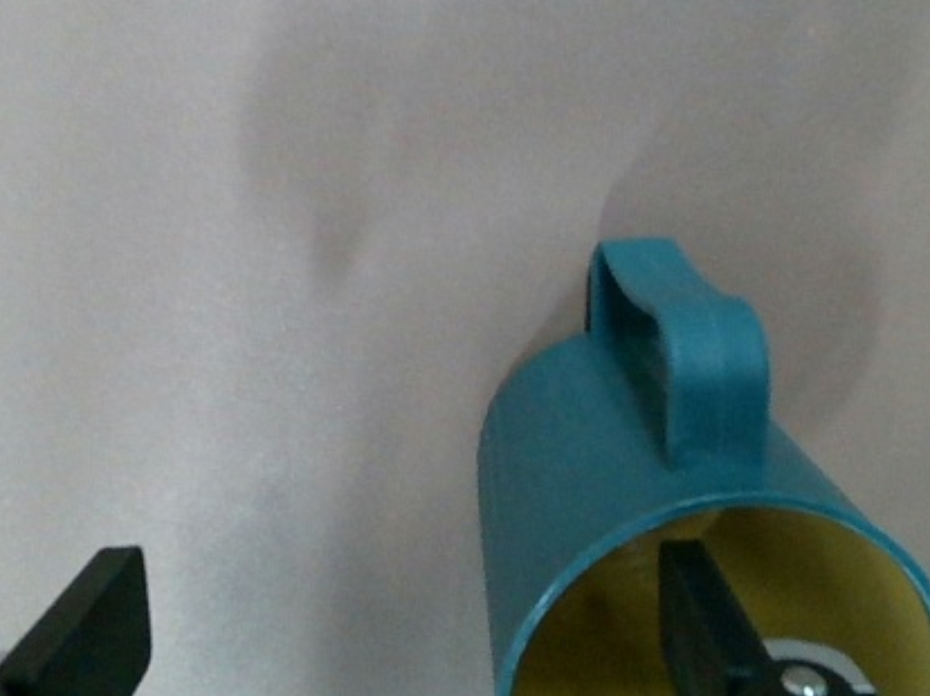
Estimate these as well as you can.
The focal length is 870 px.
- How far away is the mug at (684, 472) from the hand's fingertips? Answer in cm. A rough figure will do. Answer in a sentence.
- Measured from the fingertips, the mug at (684, 472) is 5 cm away.
